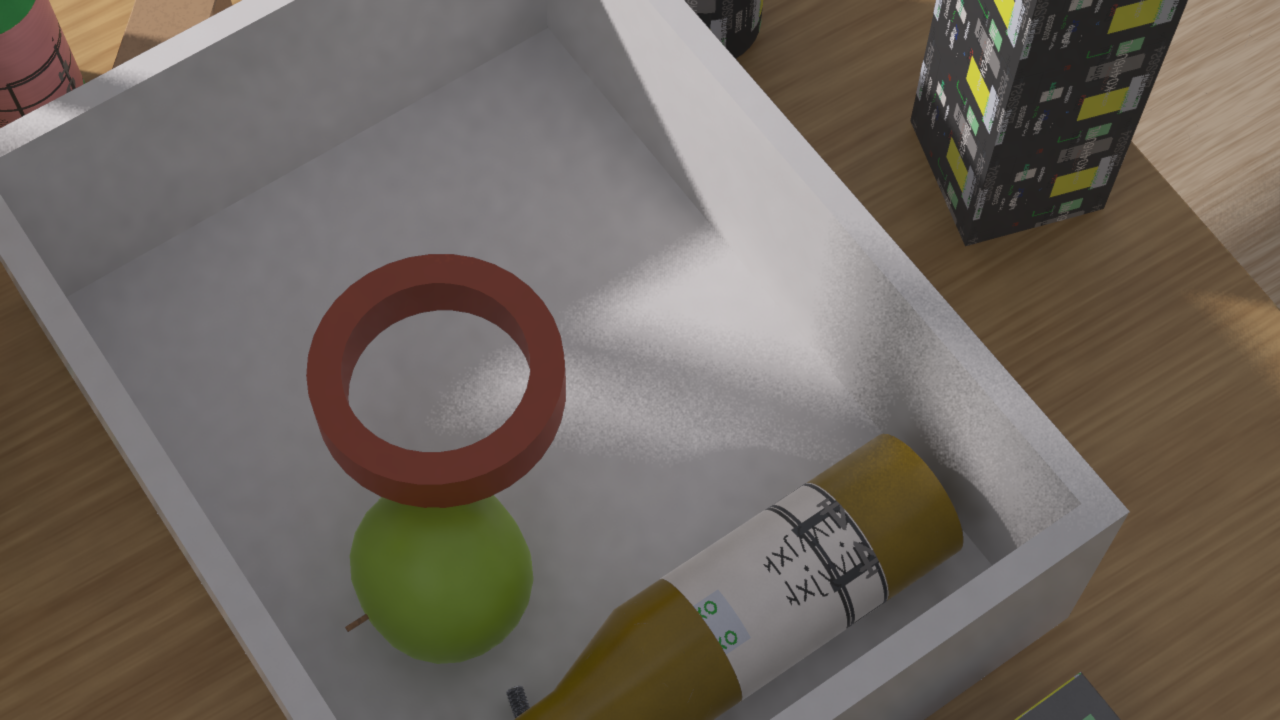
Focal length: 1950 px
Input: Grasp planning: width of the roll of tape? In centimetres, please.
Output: 10.3
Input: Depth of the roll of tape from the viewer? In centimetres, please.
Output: 80.9
